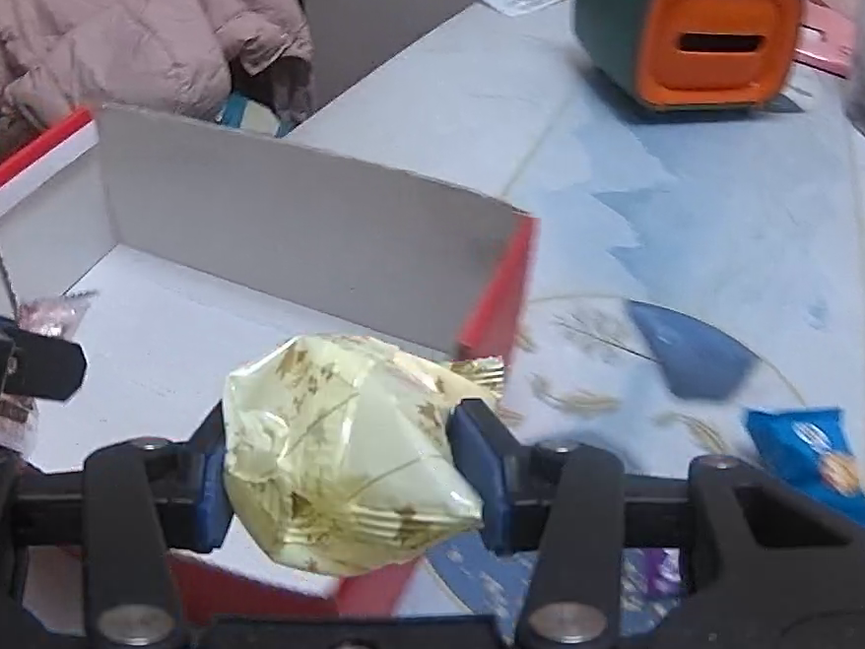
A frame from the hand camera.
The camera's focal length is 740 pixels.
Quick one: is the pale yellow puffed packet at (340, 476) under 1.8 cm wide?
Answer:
no
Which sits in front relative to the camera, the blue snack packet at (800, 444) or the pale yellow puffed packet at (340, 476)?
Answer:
It's the pale yellow puffed packet.
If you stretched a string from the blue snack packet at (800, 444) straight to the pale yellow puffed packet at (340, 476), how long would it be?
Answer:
Around 11.9 in, point to point.
